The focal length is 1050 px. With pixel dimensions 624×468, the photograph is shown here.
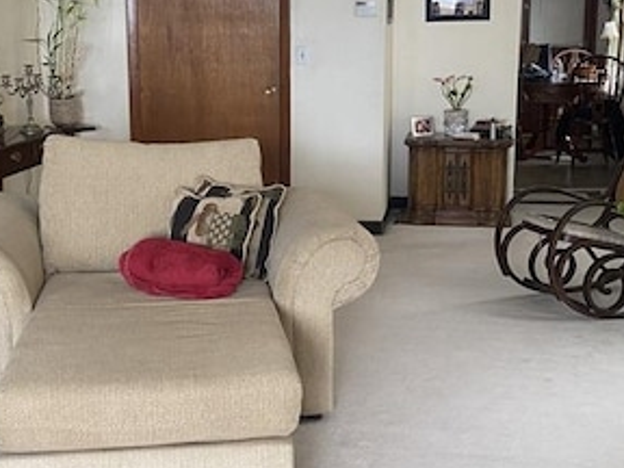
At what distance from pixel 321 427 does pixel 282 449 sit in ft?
2.66

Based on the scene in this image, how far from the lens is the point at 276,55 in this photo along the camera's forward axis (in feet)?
20.4

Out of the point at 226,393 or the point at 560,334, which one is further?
the point at 560,334

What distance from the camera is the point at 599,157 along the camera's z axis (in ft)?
32.2

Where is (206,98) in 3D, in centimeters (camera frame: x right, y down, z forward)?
(-63, -82, 631)

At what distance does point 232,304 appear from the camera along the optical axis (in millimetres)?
3242

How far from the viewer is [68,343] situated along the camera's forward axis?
2858 mm

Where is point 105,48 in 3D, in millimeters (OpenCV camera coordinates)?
(-1242, -1113, 6270)

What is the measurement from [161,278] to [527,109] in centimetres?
702

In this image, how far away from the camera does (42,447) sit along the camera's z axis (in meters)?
2.61

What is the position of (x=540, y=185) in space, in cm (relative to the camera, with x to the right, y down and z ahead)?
(182, -39, 836)

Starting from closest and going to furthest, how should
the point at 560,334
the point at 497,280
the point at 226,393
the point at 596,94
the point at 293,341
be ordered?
the point at 226,393
the point at 293,341
the point at 560,334
the point at 497,280
the point at 596,94

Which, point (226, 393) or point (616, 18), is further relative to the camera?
point (616, 18)

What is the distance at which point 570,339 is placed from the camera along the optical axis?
14.6 feet

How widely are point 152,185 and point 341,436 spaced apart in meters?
1.12

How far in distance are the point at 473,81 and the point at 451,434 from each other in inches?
156

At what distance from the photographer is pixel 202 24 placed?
245 inches

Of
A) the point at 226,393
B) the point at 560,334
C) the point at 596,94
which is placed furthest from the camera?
the point at 596,94

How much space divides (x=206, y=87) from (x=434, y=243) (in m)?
1.65

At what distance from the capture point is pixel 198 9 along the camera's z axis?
620cm

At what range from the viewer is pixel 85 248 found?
3683mm

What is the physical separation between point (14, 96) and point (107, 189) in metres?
2.50

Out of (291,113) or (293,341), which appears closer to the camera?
(293,341)
